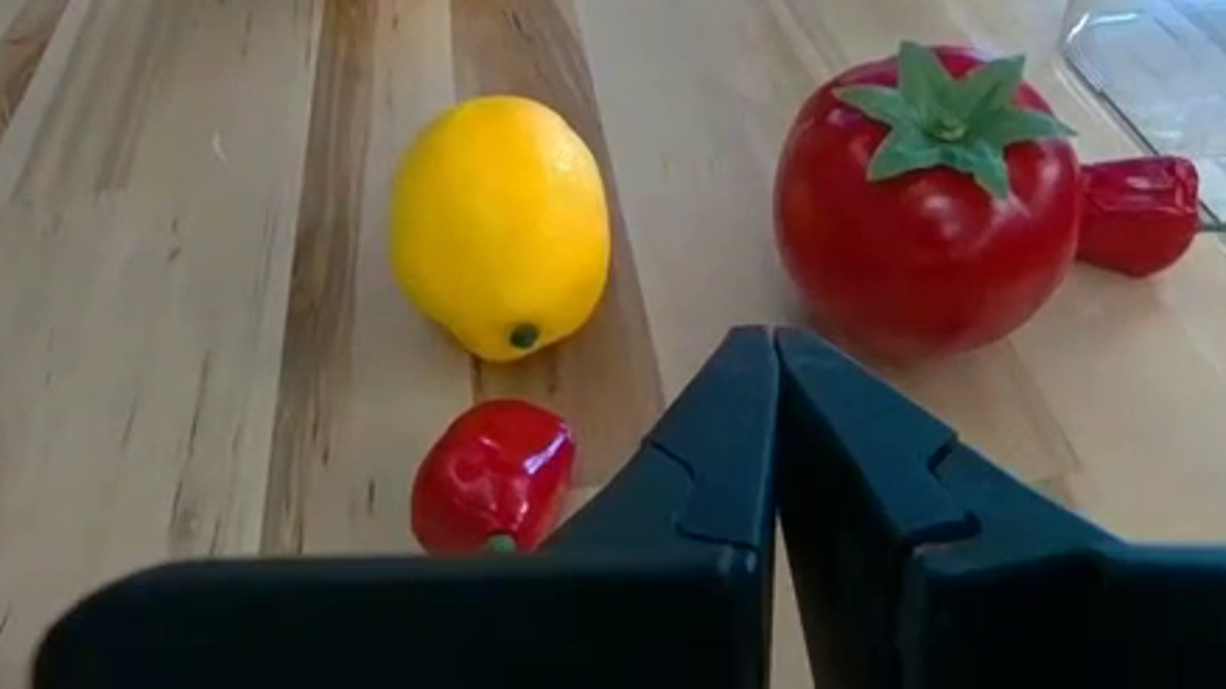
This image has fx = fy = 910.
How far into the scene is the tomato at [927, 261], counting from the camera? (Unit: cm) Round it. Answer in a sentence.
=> The camera is separated from the tomato at [927, 261] by 18cm.
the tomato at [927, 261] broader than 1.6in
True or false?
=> True
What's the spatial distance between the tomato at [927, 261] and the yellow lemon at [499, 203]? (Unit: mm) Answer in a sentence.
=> Measured in 3D, the distance from the tomato at [927, 261] to the yellow lemon at [499, 203] is 91mm.
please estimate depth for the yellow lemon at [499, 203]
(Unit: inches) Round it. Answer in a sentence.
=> The depth of the yellow lemon at [499, 203] is 8in.
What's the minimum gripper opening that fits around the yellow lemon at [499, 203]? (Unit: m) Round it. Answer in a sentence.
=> To grasp the yellow lemon at [499, 203], the gripper must open about 0.05m.
